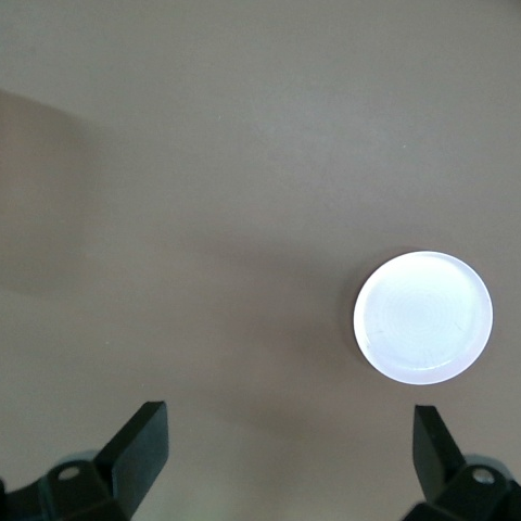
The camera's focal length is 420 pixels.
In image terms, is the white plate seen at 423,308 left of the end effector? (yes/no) No
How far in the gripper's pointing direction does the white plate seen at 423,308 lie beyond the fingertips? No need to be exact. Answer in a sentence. The remaining forward travel before the fingers are even with the white plate seen at 423,308 is 40 centimeters.
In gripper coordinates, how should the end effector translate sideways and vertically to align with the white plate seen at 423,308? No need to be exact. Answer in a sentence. Aligning the claw with the white plate seen at 423,308 in gripper coordinates takes 15 centimeters to the right and 5 centimeters down.
